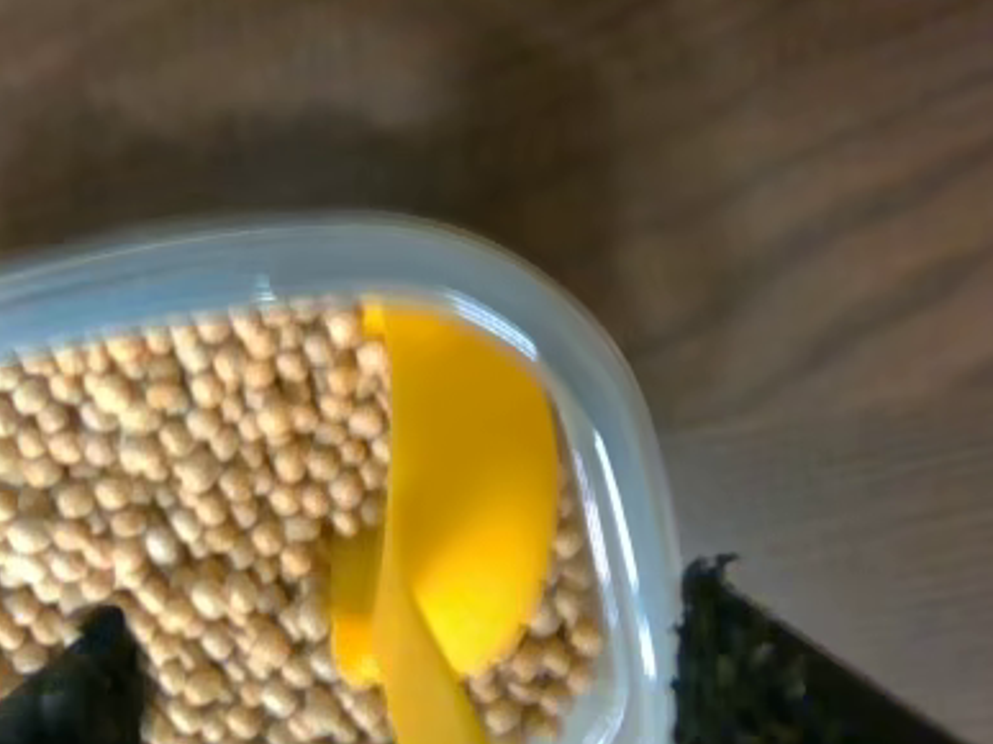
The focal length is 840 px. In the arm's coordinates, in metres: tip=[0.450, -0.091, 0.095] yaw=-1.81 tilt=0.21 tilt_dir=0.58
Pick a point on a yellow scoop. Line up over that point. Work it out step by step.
Yellow scoop: pixel (434, 581)
Spot straight below the gripper: (422, 525)
Offset right in the image: about 0.002 m
Offset up in the image: about -0.010 m
Image right, in the arm's axes = (cos(yaw), sin(yaw)) = (cos(-1.81), sin(-1.81)) = (-0.237, -0.972)
Image up, in the arm's axes = (-sin(yaw), cos(yaw)) = (0.972, -0.237)
Move = offset right * image right + offset up * image up = 0.002 * (-0.237, -0.972) + (-0.010) * (0.972, -0.237) = (-0.010, 0.000) m
Target = tip + move = (0.450, -0.091) + (-0.010, 0.000) = (0.440, -0.091) m
Distance to move = sqrt((-0.010)^2 + 0.000^2) = 0.010 m
Lined up to begin with (within 0.02 m)? 0.010 < 0.02, so yes
